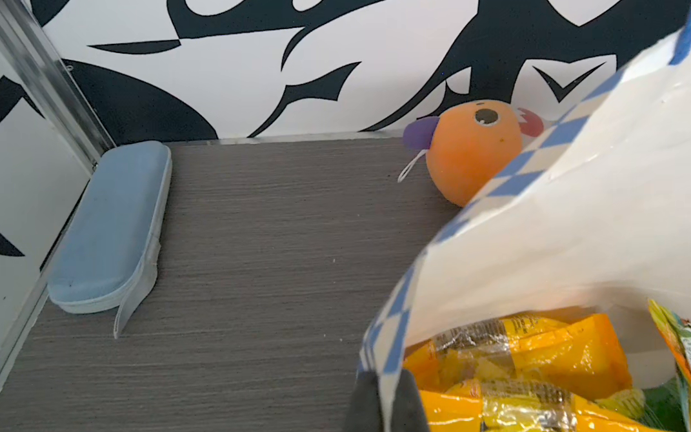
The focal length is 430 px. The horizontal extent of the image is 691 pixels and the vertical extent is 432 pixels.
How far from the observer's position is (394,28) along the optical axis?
17.81 inches

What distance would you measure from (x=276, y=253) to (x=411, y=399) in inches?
14.36

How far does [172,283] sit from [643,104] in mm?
416

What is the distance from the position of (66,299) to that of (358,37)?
363mm

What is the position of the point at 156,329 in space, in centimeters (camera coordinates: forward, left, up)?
(41.4, 16.6, -9.1)

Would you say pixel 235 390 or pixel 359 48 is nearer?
pixel 235 390

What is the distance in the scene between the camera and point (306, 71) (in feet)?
1.628

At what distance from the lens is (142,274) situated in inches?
16.62

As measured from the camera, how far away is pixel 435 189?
1.535 feet

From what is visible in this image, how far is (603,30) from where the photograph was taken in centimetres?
44.0

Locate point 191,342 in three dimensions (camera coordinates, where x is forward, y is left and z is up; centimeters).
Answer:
(40.3, 13.1, -9.9)

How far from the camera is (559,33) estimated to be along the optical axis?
446 mm

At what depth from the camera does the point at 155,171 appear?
1.587 ft

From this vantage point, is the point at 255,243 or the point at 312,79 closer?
the point at 255,243

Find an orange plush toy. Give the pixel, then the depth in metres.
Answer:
(473, 149), 0.370 metres

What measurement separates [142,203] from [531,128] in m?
0.388

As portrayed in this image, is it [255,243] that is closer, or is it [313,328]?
[313,328]

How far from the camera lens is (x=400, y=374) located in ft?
0.309
